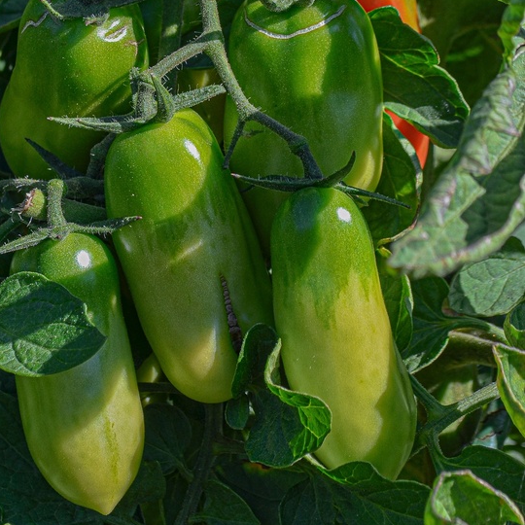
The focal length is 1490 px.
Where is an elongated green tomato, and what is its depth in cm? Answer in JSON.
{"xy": [186, 252], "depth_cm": 46.6}
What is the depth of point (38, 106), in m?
0.51
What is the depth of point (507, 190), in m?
0.40
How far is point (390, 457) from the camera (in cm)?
47.0
